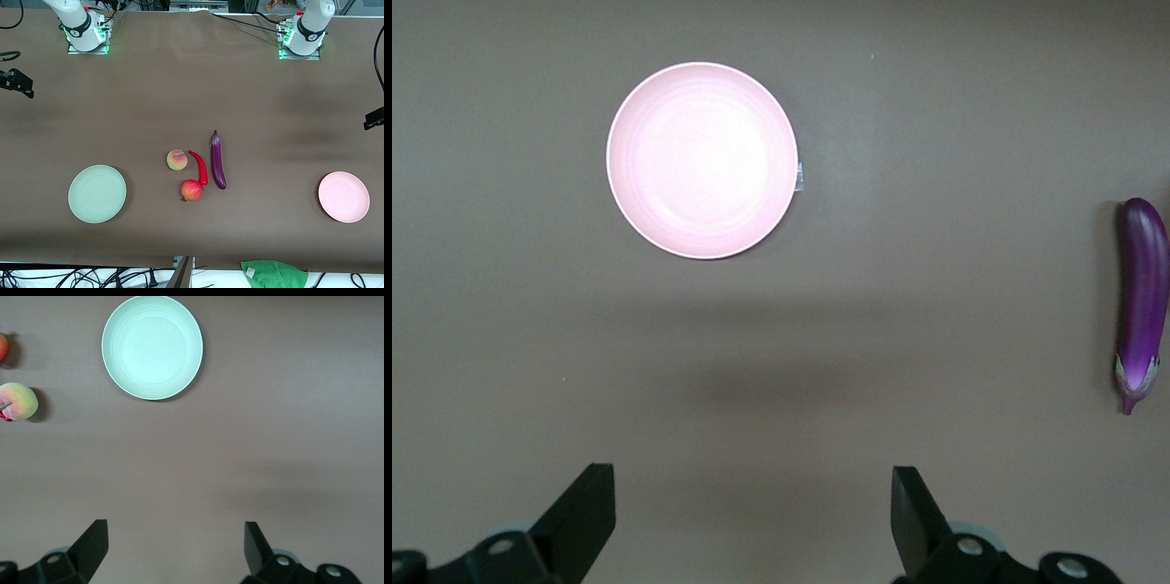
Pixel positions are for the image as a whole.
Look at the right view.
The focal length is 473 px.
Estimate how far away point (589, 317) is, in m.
0.535
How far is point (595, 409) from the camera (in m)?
0.552
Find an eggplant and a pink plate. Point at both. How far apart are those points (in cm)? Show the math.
Eggplant: pixel (1142, 293), depth ≈ 51.2 cm
Pink plate: pixel (702, 160), depth ≈ 50.4 cm
Gap across the image ≈ 50.2 cm
Depth gap = 51.2 − 50.4 = 0.8 cm
Distance = √(gap across the image² + depth gap²) = √(50.2² + 0.8²) = 50.2 cm
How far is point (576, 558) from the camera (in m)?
0.123
